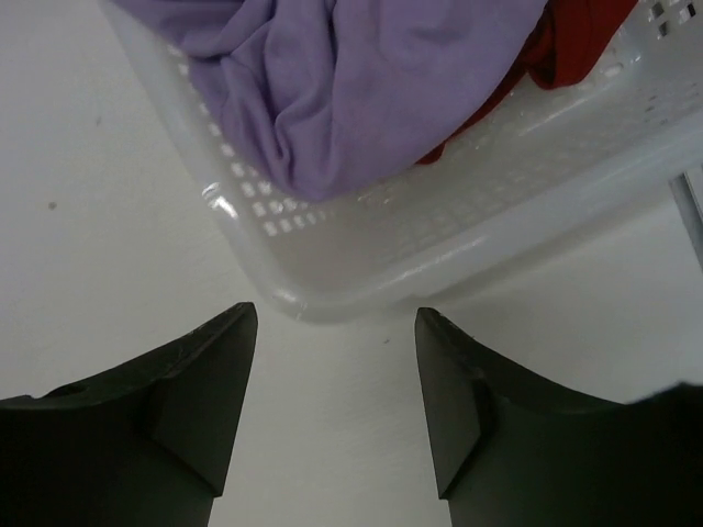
The spot at (458, 445) and the spot at (472, 91): how much farther off is the second one? No need to be exact.
8 cm
The spot at (192, 350) and the spot at (336, 40): how much farther off is the second one? No need to be exact.
8 cm
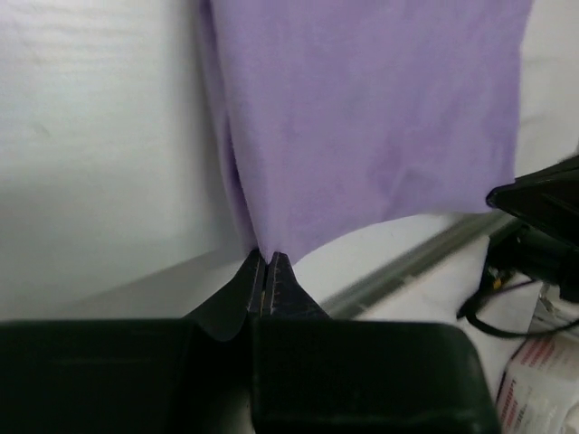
The spot at (430, 349) and the cloth @ (362, 117): how much farther off is the second one? No need to be exact.
17 cm
The spot at (116, 288) and the spot at (457, 145): how much farther off is the second one? No need to be exact.
13 cm
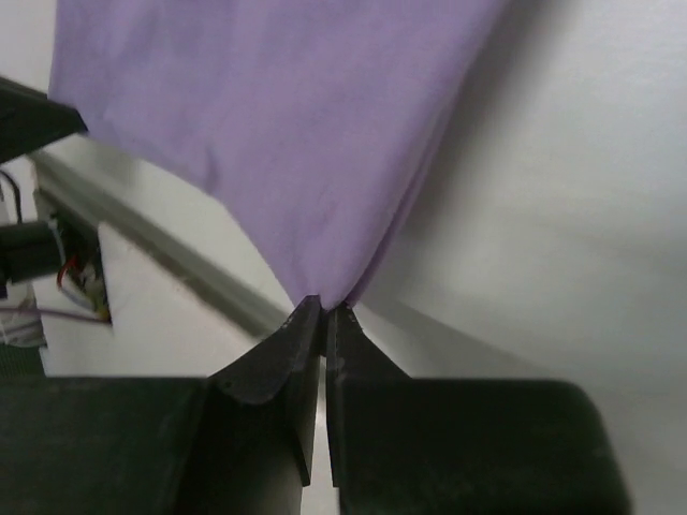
The cloth @ (290, 118) and the spot at (166, 182): how much farther off is the second one? No need to be exact.
11 cm
The spot at (145, 38) and the spot at (150, 196): how much farther off is the second one? No need to be exact.
6 cm
